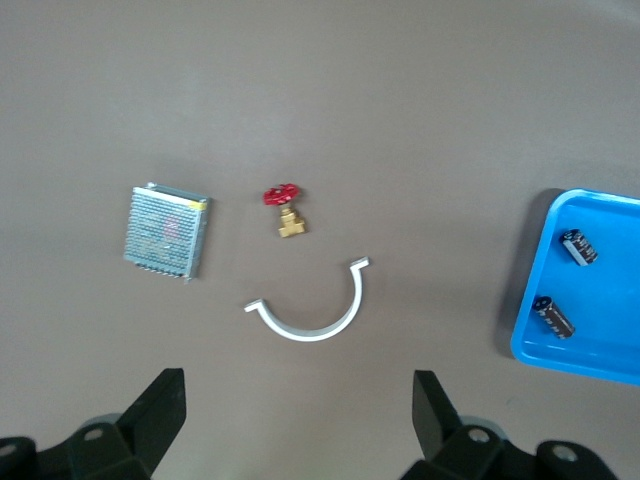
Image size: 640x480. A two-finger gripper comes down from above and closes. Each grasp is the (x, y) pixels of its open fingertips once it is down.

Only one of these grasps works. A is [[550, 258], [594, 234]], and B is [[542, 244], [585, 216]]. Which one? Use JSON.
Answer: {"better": "A", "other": "blocked"}

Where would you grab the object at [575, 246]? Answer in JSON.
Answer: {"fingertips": [[558, 255], [587, 235]]}

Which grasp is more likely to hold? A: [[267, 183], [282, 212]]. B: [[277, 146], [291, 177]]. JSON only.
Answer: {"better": "A", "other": "misses"}

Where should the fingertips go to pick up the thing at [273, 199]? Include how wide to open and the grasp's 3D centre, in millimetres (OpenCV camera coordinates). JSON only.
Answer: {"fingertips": [[278, 179], [287, 209]], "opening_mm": 45, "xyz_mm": [-58, -72, 561]}

